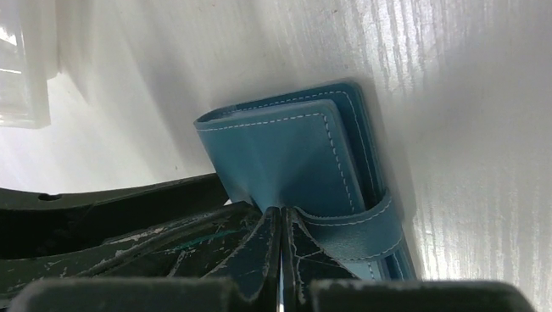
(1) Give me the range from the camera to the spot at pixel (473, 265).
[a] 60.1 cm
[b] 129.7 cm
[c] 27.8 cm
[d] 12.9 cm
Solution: d
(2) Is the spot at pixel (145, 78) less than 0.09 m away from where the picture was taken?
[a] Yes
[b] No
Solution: b
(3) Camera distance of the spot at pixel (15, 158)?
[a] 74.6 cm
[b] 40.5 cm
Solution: b
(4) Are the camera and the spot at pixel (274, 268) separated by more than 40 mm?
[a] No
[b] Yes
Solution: b
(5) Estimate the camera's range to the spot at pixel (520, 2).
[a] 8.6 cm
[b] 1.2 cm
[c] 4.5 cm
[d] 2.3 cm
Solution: a
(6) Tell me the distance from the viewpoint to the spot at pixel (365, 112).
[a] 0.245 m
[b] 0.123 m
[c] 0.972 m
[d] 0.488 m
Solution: b
